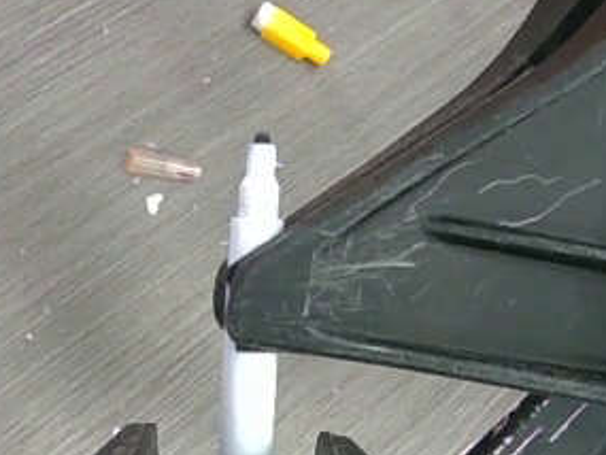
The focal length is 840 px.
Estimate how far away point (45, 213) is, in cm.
35.7
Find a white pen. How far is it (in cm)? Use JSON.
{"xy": [247, 373], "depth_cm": 14.1}
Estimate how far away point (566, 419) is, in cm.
45.5
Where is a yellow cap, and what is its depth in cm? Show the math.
Location: (279, 28)
Endpoints: (255, 13), (327, 58)
Size in pixels = √((327 − 255)² + (58 − 13)²) = 85 px
Real size ≈ 4.1 cm
Depth = focal length × real size / size in pixels = 840 × 4.1 / 85 = 40.5 cm
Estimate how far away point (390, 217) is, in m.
0.132
